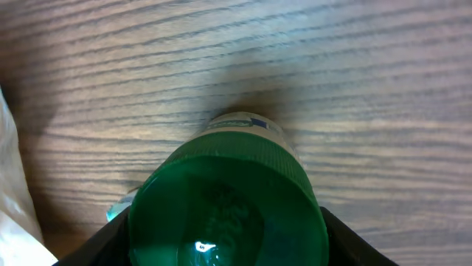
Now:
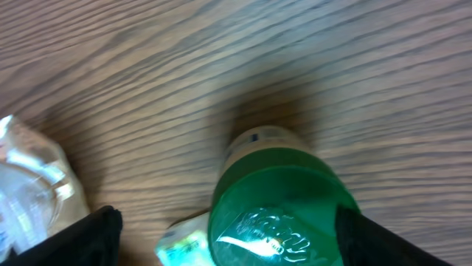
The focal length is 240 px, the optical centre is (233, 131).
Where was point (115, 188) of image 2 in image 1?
[67, 132]
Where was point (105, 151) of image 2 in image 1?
[61, 82]
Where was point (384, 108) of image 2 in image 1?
[417, 83]
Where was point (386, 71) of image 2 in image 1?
[429, 38]
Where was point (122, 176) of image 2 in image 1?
[78, 119]
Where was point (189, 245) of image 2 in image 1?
hidden
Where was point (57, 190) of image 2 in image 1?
out of view
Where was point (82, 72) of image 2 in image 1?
out of view
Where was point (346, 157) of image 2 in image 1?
[362, 135]
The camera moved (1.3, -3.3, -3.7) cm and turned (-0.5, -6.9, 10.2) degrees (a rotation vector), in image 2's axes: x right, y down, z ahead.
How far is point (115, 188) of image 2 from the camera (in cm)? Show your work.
Match in image 1: (67, 132)
Lens distortion: small
Without the rotation = (67, 132) rotated by (0.5, 6.9, -10.2) degrees = (109, 155)
Parallax in y = 155 − 188 = -33 px
Pixels from centre = 155 − 131 = 24 px
Depth = (focal length × move down − pixels from centre × move ahead) ÷ parallax = (240 × (-3.3) − 24 × (-3.7)) ÷ (-33) = (-792 − (-88.8)) ÷ (-33) = -703.2 ÷ (-33) = 21.3 cm
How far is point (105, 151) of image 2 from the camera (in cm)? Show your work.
Match in image 1: (61, 82)
Lens distortion: small
Without the rotation = (61, 82) rotated by (0.5, 6.9, -10.2) degrees = (96, 110)
Parallax in y = 110 − 151 = -41 px
Pixels from centre = 110 − 131 = -21 px
Depth = (focal length × move down − pixels from centre × move ahead) ÷ parallax = (240 × (-3.3) − (-21) × (-3.7)) ÷ (-41) = (-792 − 77.7) ÷ (-41) = -869.7 ÷ (-41) = 21.2 cm
